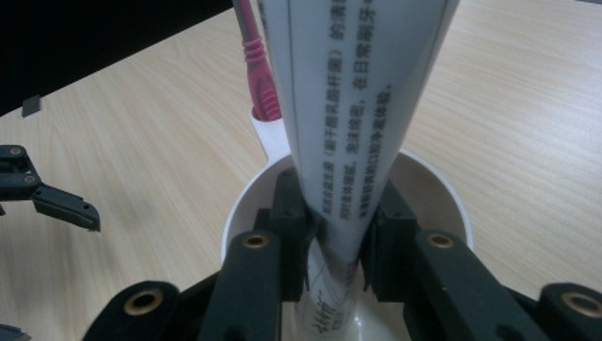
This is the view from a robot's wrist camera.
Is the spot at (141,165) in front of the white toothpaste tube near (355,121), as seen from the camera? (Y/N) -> N.
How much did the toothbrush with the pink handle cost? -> The photo can't show what the toothbrush cost, so I can't tell.
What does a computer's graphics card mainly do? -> Renders images for the display.
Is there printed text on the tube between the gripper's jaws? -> Yes, there are lines of printed characters running along the tube.
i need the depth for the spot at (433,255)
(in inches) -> 2.6
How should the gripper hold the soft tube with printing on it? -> Gently, without squeezing out the contents.
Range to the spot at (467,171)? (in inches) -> 8.6
